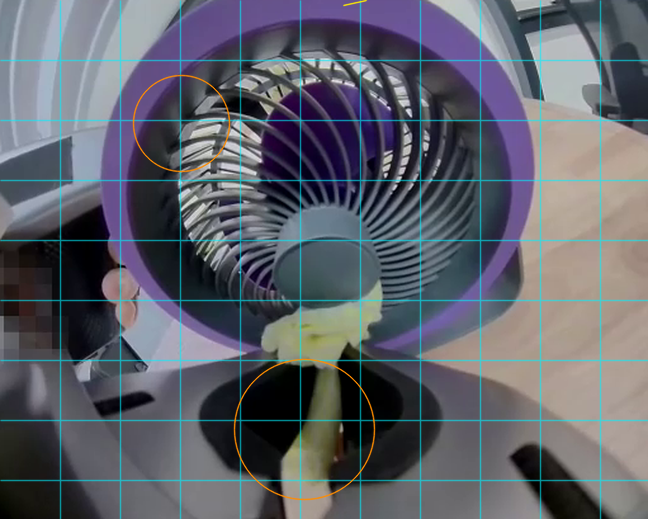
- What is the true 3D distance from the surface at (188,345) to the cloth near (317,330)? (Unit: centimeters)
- Around 50.9 centimetres.
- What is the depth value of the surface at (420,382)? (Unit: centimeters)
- Around 6.1 centimetres.
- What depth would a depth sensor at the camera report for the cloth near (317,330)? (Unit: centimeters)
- Around 10.1 centimetres.
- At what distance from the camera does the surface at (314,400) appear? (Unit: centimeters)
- Around 9.2 centimetres.
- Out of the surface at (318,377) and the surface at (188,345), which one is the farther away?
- The surface at (188,345).
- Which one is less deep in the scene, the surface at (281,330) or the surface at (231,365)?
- The surface at (231,365).
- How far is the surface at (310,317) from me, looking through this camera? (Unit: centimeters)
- Around 10.4 centimetres.
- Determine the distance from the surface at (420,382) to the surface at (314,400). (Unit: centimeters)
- Around 6.0 centimetres.
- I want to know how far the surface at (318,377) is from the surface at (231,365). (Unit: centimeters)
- Around 4.8 centimetres.
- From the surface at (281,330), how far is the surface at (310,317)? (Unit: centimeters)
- Around 1.8 centimetres.
